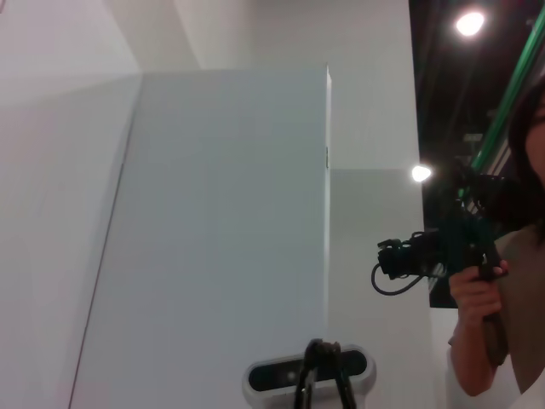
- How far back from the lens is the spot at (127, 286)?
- I'd say 0.770 m.
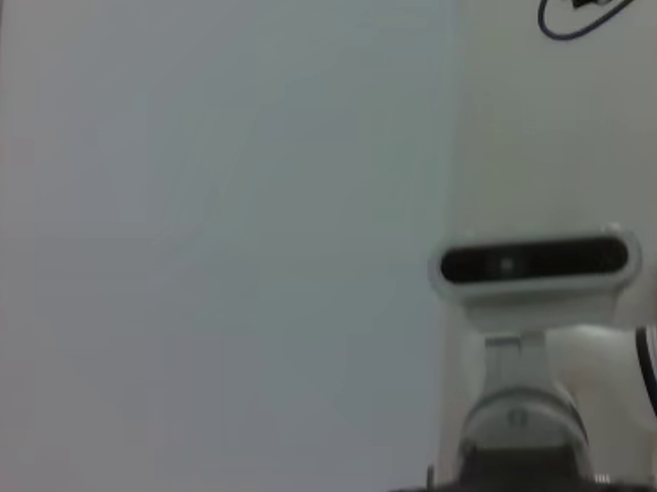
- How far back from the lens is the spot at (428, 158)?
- I'd say 0.762 m.
